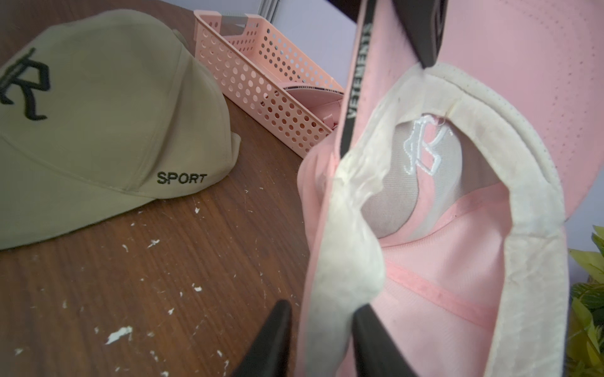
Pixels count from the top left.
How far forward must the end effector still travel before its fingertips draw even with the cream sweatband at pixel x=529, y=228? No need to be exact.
The cream sweatband at pixel x=529, y=228 is 52 mm ahead.
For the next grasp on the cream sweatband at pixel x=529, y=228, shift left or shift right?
Hmm, right.
